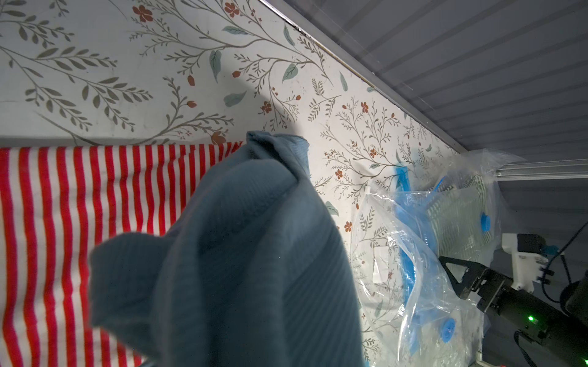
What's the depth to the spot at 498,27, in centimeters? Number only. 27.4
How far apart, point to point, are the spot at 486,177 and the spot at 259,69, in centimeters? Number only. 66.0
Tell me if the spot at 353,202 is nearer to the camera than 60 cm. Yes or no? yes
